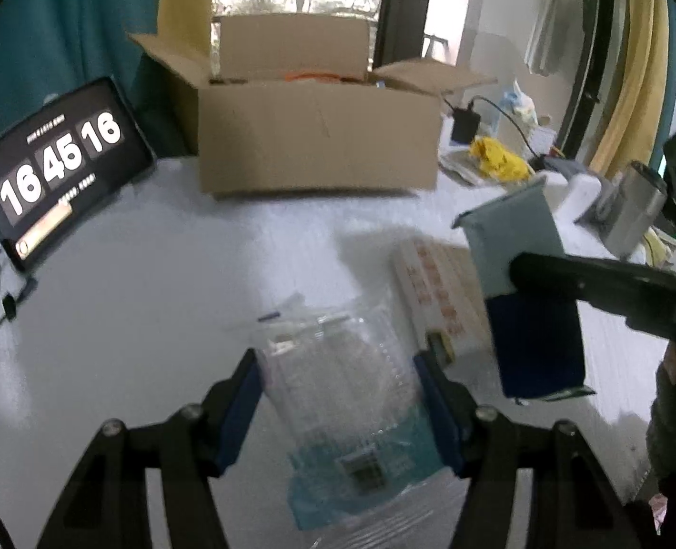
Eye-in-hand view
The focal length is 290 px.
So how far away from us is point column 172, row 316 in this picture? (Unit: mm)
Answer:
~189 mm
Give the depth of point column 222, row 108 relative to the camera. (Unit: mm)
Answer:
~222 mm
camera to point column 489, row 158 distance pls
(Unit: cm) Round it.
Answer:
~36 cm
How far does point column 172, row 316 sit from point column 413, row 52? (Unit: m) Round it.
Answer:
~0.58 m
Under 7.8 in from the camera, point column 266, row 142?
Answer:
No
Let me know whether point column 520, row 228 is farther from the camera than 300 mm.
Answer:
No
